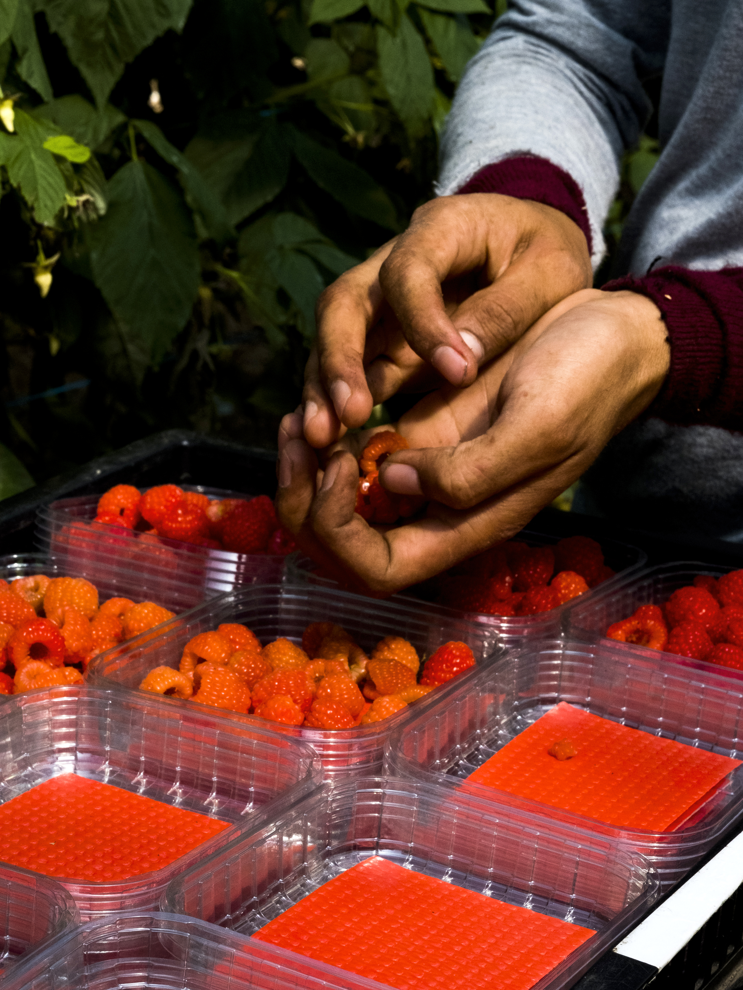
Query: how wide the green leaf at <147, 257> is (inches)? Tell me briefly.
Result: Side to side, the width of the green leaf at <147, 257> is about 2.4in.
Query: Tell me the distance from the viewpoint to the clear plastic punnet at <292, 623>. Measure in inches. Tell me briefly.
Result: The distance from the camera to the clear plastic punnet at <292, 623> is 29.7in.
Query: How long is it, the clear plastic punnet at <292, 623> (inches)? Tell me briefly.
Result: Along its longest axis, the clear plastic punnet at <292, 623> measures 6.8in.
Query: If you measured the green leaf at <147, 257> with a tape, what would you get along its longest side (inches)? Tell me briefly.
Result: End to end, the green leaf at <147, 257> spans about 4.5in.
Query: How far away from the viewer does the green leaf at <147, 257> sit (inches)? Tell me briefly.
Result: The camera is separated from the green leaf at <147, 257> by 37.8in.
